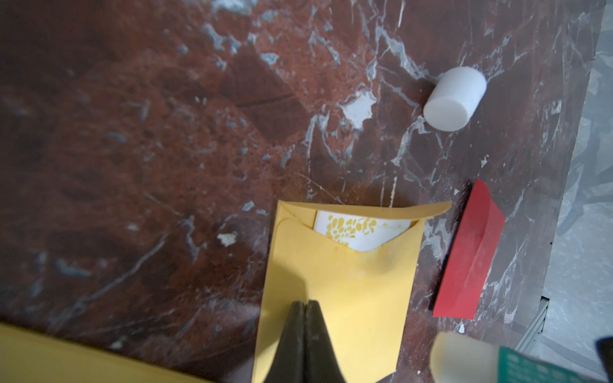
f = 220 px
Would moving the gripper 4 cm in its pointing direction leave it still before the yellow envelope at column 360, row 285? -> no
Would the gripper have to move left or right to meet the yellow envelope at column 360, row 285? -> right
